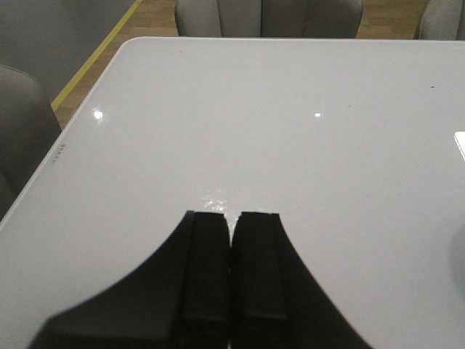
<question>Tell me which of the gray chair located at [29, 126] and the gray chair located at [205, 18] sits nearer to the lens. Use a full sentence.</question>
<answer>In the depth comparison of the gray chair located at [29, 126] and the gray chair located at [205, 18], the closer one is the gray chair located at [29, 126].</answer>
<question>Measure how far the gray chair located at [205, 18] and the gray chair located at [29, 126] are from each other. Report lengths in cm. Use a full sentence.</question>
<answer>As the crow flies, the gray chair located at [205, 18] to the gray chair located at [29, 126] is 51.6 cm.</answer>
